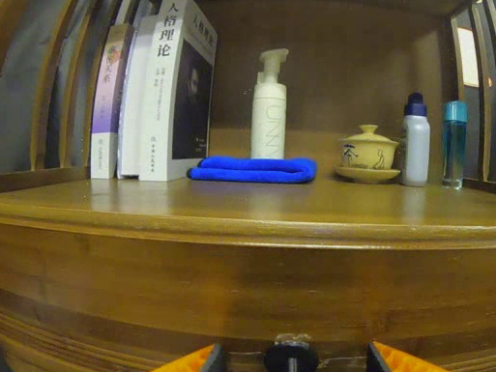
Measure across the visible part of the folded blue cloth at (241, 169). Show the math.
Actual size: about 14.3 cm
Edge pixels: (193, 168), (316, 172)
Size in the image = sqrt((316 - 193)^2 + (172 - 168)^2) = 123 px
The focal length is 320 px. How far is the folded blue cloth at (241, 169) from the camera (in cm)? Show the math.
Distance = focal length * actual size / size in the image = 320 * 14.3 / 123 = 37.2 cm
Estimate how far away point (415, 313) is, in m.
0.144
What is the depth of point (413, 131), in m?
0.374
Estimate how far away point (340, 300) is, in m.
0.142
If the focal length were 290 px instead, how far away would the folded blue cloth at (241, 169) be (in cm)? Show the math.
Distance = focal length * actual size / size in the image = 290 * 14.3 / 123 = 33.7 cm
